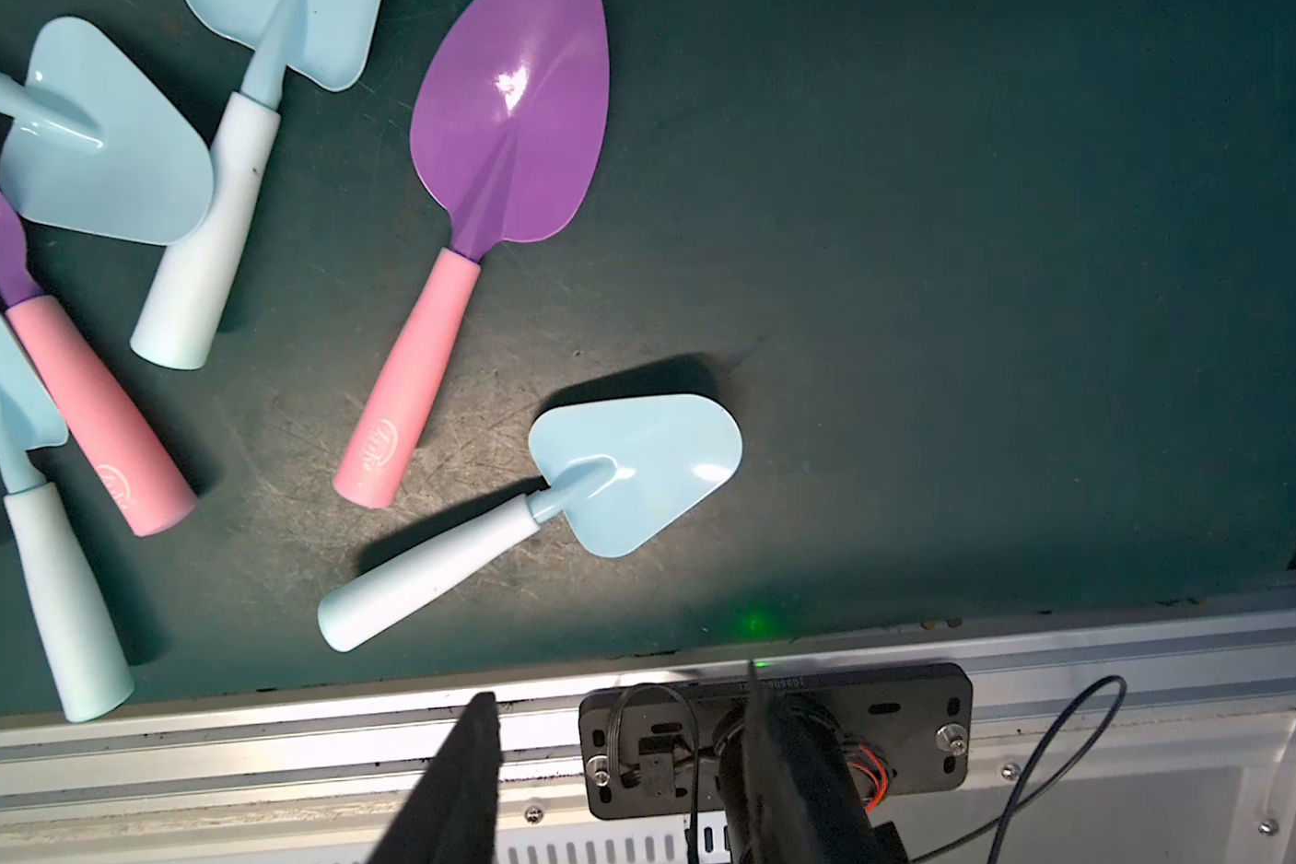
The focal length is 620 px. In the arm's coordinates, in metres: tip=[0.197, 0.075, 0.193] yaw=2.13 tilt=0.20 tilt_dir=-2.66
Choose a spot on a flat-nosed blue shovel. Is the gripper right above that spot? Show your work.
Flat-nosed blue shovel: pixel (631, 456)
Spot straight below the gripper: (607, 400)
Gap right in the picture: about 0.010 m
Gap up in the picture: about -0.023 m
Picture right, in the arm's axes = (cos(yaw), sin(yaw)) = (cos(2.13), sin(2.13)) = (-0.531, 0.848)
Picture up, in the arm's axes = (-sin(yaw), cos(yaw)) = (-0.848, -0.531)
Move = gap right * picture right + gap up * picture up = 0.010 * (-0.531, 0.848) + (-0.023) * (-0.848, -0.531) = (0.014, 0.021) m
Target = tip + move = (0.197, 0.075) + (0.014, 0.021) = (0.211, 0.096) m
Length of the move = sqrt(0.014^2 + 0.021^2) = 0.025 m
Lined up (within 0.02 m)? 0.025 >= 0.02, so no
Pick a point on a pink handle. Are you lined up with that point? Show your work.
Pink handle: pixel (373, 468)
Spot straight below the gripper: (607, 400)
Gap right in the picture: about -0.094 m
Gap up in the picture: about -0.019 m
Picture right, in the arm's axes = (cos(yaw), sin(yaw)) = (cos(2.13), sin(2.13)) = (-0.531, 0.848)
Picture up, in the arm's axes = (-sin(yaw), cos(yaw)) = (-0.848, -0.531)
Move = gap right * picture right + gap up * picture up = -0.094 * (-0.531, 0.848) + (-0.019) * (-0.848, -0.531) = (0.066, -0.070) m
Target = tip + move = (0.197, 0.075) + (0.066, -0.070) = (0.263, 0.005) m
Length of the move = sqrt(0.066^2 + (-0.070)^2) = 0.096 m
Lined up (within 0.02 m)? 0.096 >= 0.02, so no
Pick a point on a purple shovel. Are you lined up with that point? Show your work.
Purple shovel: pixel (514, 91)
Spot straight below the gripper: (607, 400)
Gap right in the picture: about -0.036 m
Gap up in the picture: about 0.114 m
Picture right, in the arm's axes = (cos(yaw), sin(yaw)) = (cos(2.13), sin(2.13)) = (-0.531, 0.848)
Picture up, in the arm's axes = (-sin(yaw), cos(yaw)) = (-0.848, -0.531)
Move = gap right * picture right + gap up * picture up = -0.036 * (-0.531, 0.848) + 0.114 * (-0.848, -0.531) = (-0.078, -0.091) m
Target = tip + move = (0.197, 0.075) + (-0.078, -0.091) = (0.119, -0.016) m
Length of the move = sqrt((-0.078)^2 + (-0.091)^2) = 0.120 m
Lined up (within 0.02 m)? 0.120 >= 0.02, so no
